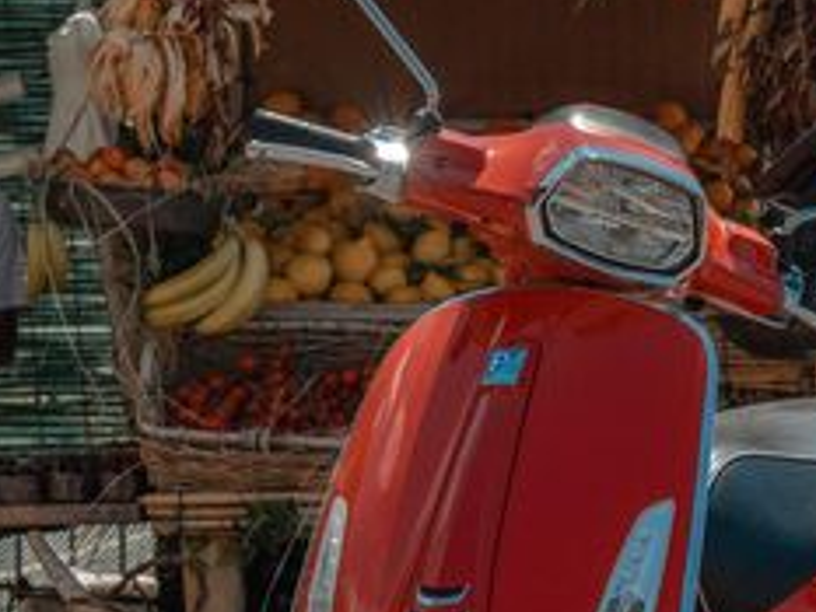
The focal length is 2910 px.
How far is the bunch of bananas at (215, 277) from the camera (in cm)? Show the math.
Opposite edges: (150, 328), (263, 243)
Real size ≈ 39.0 cm
Apparent size = √((263 − 150)² + (328 − 243)²) = 141 px
Depth = focal length × real size / apparent size = 2910 × 39.0 / 141 = 804.9 cm
